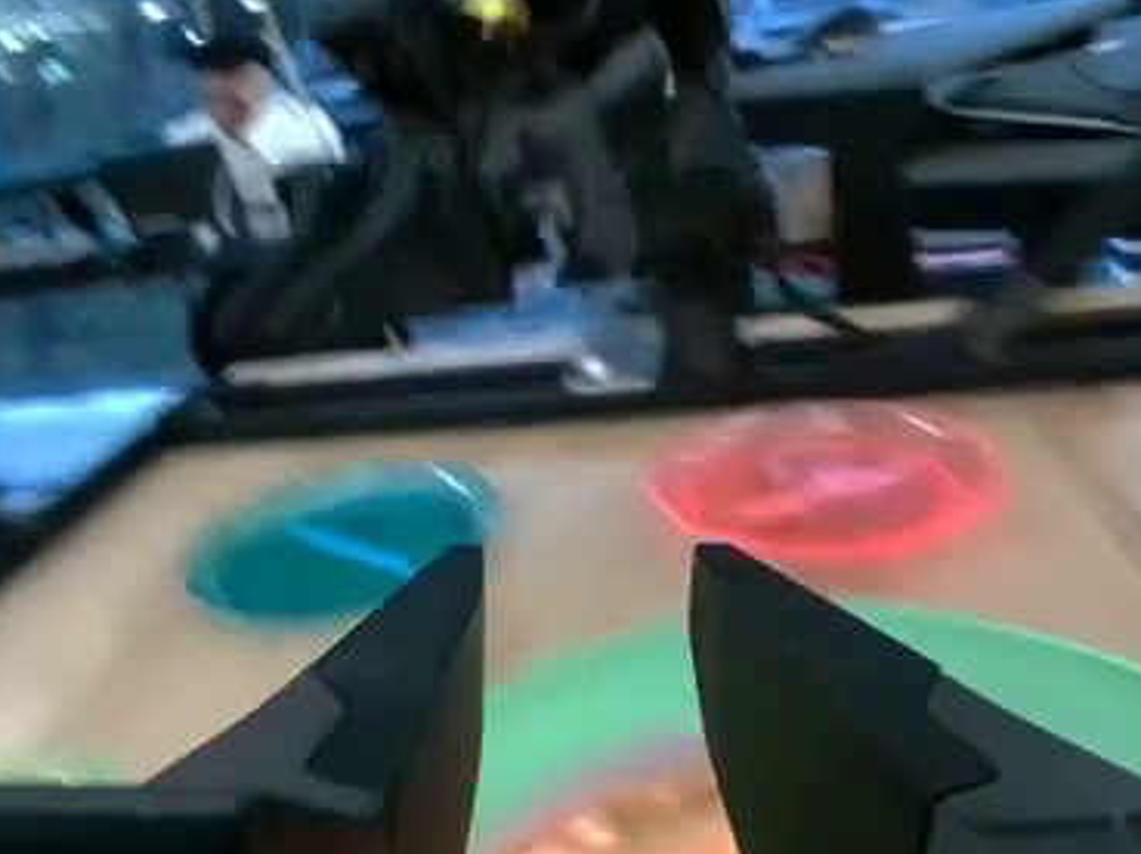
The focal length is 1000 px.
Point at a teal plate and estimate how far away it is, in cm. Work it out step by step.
Pixel: (329, 552)
Opposite edges: (194, 595), (490, 496)
Apparent span = √((490 - 194)² + (595 - 496)²) = 312 px
True span ≈ 15.4 cm
Distance = focal length × true span / apparent span = 1000 × 15.4 / 312 = 49.4 cm
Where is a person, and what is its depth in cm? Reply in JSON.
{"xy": [252, 122], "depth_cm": 232.2}
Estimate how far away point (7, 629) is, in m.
0.48
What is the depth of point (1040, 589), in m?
0.38
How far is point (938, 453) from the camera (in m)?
0.48
